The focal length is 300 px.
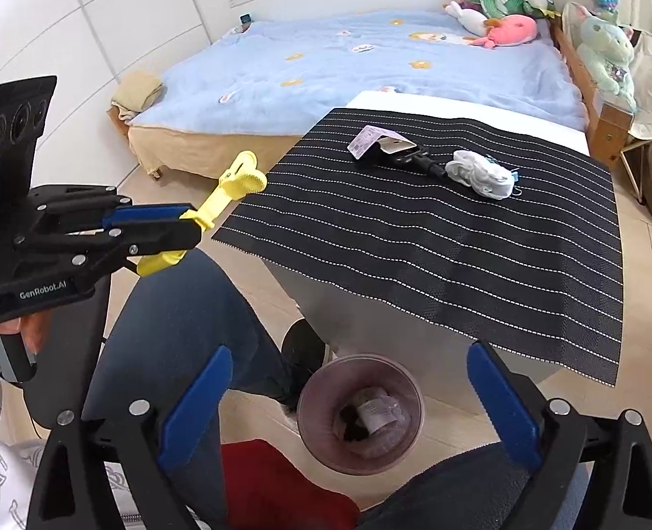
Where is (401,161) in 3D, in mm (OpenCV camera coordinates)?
(83, -116, 317)

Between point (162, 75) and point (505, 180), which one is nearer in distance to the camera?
point (505, 180)

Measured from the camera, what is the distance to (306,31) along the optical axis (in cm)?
124.8

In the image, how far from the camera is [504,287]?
0.215 meters

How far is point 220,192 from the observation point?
0.536ft

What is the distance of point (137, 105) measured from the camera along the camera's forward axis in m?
1.111

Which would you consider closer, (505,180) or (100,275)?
(100,275)

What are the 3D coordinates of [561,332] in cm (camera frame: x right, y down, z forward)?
(18.0, 5.3, 17.6)

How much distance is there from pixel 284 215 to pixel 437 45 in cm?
95.2

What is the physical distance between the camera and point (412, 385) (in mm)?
444

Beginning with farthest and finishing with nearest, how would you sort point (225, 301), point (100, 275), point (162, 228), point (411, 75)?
point (411, 75), point (225, 301), point (162, 228), point (100, 275)

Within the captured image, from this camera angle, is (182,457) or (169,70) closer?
(182,457)

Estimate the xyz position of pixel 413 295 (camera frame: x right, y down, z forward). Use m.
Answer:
(0.070, 0.025, 0.232)

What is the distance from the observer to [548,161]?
277 millimetres

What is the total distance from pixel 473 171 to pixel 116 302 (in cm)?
134.9

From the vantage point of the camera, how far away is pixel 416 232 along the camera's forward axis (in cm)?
26.7

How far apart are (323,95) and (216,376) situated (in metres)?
0.703

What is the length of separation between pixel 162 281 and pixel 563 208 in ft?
1.401

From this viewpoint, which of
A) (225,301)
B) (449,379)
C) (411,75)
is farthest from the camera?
(411,75)

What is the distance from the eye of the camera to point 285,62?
949mm

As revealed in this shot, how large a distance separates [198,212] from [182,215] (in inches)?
0.43

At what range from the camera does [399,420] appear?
1.814 ft

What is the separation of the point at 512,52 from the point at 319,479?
139.0 centimetres
